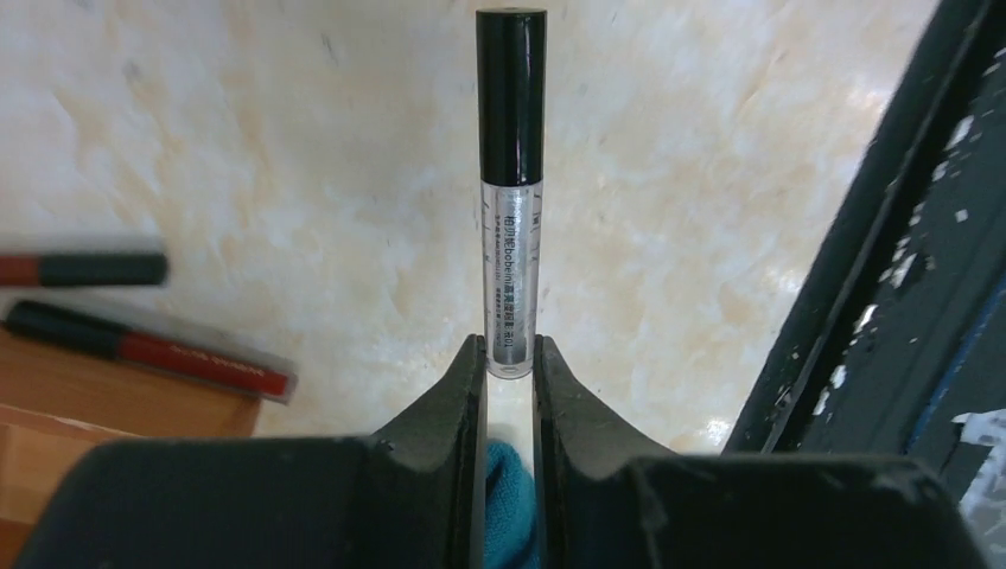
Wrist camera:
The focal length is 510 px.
Hey, how wide's the silver tube at pixel x=511, y=204, in centimeters? Leave out the unit.
1.3
Need to know the nearer one: the black cap at pixel x=508, y=26 or the dark red tube at pixel x=46, y=323.
black cap
How far does the camera sit from the silver tube at pixel x=511, y=204, in centimeters? Leave out the unit.
11.3
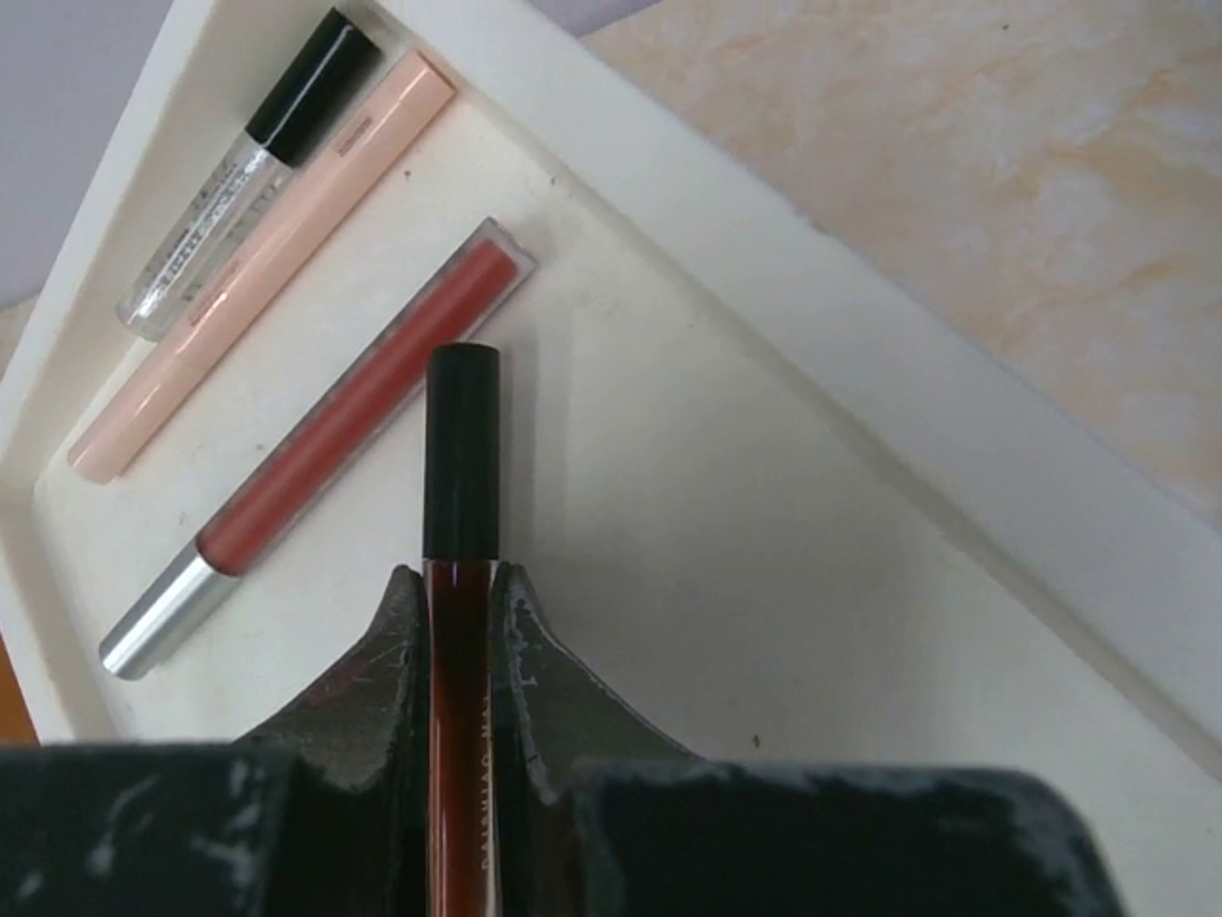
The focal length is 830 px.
Hey, how wide's the black cap at pixel x=461, y=377, in centimeters? Leave out the unit.
1.3
How far does the camera sit from the dark red lip gloss tube at pixel x=489, y=266, in centimeters? Leave out the unit.
15.5
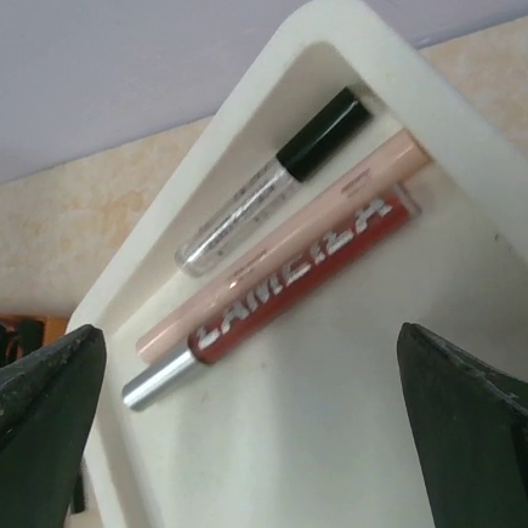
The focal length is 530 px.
How far does the camera sit from the black cap, in centimeters? Leave out the unit.
17.7
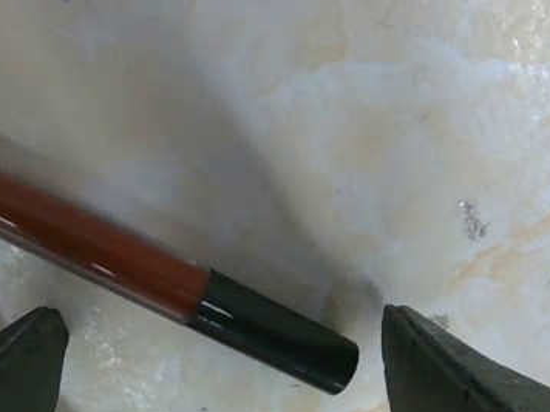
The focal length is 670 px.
How far does the camera sit from the black cap at pixel x=247, y=321, in centimeters? Leave out the unit.
14.5
